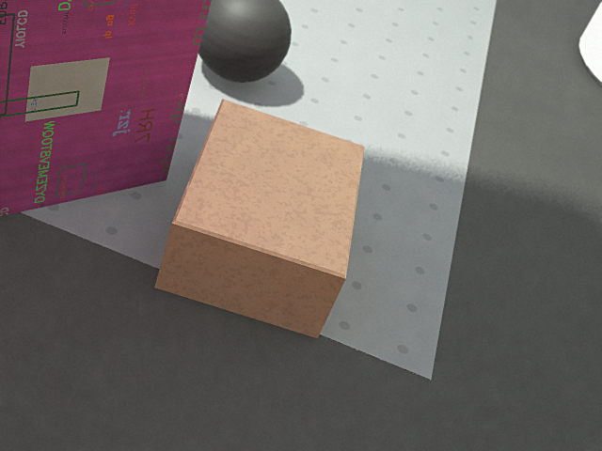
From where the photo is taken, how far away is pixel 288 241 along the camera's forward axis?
9.77 inches

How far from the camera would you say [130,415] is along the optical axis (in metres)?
0.224

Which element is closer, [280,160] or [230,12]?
[280,160]

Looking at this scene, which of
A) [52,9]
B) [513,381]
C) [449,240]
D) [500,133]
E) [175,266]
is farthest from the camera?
[500,133]

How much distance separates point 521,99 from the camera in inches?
16.62

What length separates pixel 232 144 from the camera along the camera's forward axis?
0.275 meters

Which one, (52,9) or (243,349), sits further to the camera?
(243,349)

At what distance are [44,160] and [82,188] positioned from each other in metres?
0.021

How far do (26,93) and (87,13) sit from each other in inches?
1.10

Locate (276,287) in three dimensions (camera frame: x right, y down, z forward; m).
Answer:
(-0.007, 0.018, 0.251)

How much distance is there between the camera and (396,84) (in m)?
0.396

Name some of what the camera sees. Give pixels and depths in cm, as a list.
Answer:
- box (265, 221): 25.2 cm

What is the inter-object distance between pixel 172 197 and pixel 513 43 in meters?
0.255

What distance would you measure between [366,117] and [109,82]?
144mm

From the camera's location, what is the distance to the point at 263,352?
0.253 m

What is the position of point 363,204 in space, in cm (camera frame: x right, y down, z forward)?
(2.4, -0.8, 32.0)

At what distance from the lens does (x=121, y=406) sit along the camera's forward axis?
22.5 cm

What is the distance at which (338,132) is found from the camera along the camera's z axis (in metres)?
0.351
